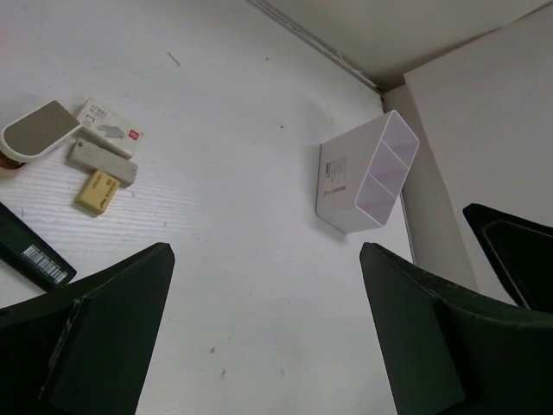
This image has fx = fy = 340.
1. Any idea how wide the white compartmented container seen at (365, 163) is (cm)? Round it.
I'd say 14 cm.
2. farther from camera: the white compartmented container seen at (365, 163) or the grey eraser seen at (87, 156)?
The more distant is the white compartmented container.
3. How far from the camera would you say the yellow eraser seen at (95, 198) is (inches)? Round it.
11 in from the camera.
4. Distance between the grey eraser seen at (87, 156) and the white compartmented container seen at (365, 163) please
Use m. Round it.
Close to 0.36 m.
